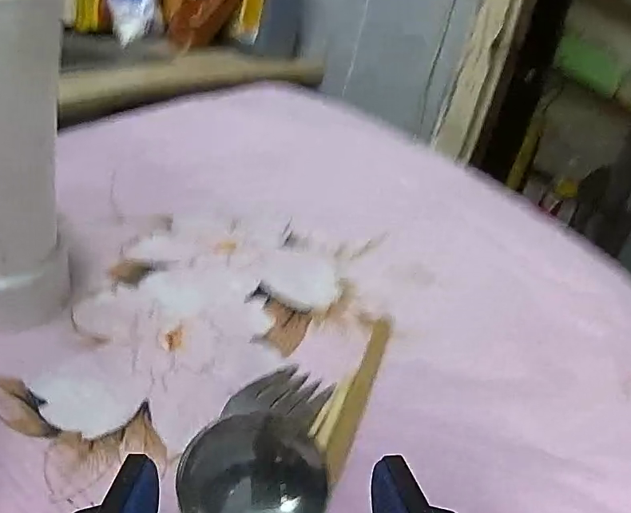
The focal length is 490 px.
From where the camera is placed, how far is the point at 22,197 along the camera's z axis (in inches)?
5.97

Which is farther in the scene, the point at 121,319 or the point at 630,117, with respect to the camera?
the point at 630,117

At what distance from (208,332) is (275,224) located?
10.1 centimetres

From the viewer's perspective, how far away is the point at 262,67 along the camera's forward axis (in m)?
0.673

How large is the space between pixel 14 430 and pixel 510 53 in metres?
0.768

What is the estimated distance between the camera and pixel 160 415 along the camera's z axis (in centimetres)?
15.3

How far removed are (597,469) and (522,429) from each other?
0.042 meters

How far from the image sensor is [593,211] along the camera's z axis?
1.342 meters

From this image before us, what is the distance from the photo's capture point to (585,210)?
144.6cm

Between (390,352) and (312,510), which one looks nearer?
(312,510)

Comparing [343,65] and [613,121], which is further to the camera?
[613,121]

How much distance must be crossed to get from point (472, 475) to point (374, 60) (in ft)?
2.221

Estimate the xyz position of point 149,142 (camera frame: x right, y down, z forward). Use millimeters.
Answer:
(-119, -87, 344)

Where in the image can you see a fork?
(279, 392)

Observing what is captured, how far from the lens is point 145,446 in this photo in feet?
0.468

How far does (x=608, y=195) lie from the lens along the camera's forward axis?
122.9 cm

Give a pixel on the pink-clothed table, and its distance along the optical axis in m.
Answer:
(503, 300), 0.277 m

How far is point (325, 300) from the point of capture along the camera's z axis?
0.231m

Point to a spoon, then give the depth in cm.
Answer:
[255,500], 11.6 cm

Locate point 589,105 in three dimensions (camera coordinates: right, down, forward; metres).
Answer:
(1.055, -0.614, 1.626)
